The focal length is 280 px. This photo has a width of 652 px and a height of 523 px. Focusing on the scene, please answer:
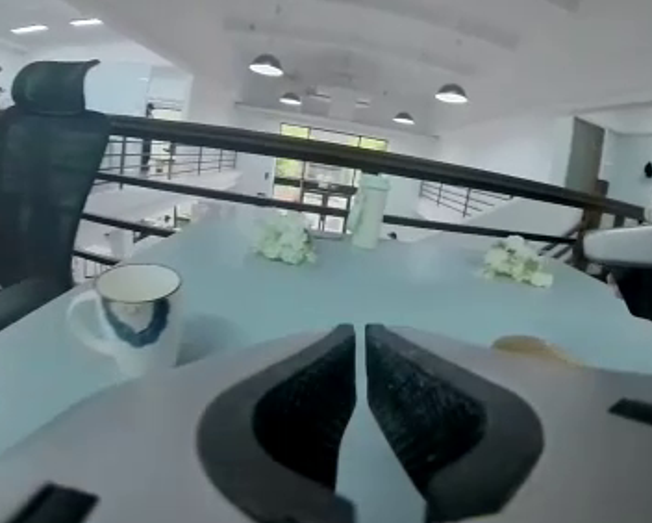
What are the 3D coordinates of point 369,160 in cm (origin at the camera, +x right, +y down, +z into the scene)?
(14.2, -33.0, 86.6)

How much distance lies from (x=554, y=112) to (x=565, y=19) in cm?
141.1

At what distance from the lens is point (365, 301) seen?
46.4cm

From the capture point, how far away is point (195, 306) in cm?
37.3

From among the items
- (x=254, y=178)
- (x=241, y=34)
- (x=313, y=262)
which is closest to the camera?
(x=313, y=262)

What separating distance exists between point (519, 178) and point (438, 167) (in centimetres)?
36.6

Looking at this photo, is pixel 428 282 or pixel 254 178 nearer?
pixel 428 282

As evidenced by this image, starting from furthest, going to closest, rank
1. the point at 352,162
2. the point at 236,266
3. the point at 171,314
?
the point at 352,162 → the point at 236,266 → the point at 171,314

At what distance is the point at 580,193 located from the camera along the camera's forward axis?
3.020 ft

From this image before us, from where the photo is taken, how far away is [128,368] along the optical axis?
235 mm

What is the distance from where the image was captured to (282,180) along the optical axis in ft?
23.886

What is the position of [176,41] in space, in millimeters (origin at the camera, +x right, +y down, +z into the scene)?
(-2454, -3240, 3231)

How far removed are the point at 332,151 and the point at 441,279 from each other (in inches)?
21.05

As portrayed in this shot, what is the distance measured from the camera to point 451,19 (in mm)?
2974

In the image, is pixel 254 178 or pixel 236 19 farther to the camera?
pixel 254 178

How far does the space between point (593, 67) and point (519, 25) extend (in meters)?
1.399

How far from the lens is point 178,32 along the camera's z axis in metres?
3.125

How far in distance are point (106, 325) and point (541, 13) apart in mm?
5031

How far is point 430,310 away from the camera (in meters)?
0.458

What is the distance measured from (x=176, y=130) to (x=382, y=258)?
30.86 inches

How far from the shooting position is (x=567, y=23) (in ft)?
6.775

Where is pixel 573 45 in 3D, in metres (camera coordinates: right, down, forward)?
(3.339, -2.717, 2.138)

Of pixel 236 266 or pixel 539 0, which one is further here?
pixel 539 0
